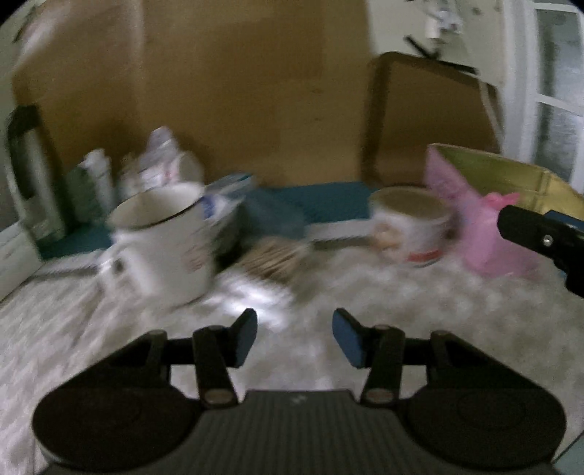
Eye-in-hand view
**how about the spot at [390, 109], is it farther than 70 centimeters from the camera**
No.

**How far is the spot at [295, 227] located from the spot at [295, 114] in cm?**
It's about 26.8 centimeters.

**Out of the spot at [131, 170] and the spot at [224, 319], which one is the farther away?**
The farther one is the spot at [131, 170].

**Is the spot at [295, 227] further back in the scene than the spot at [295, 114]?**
No.

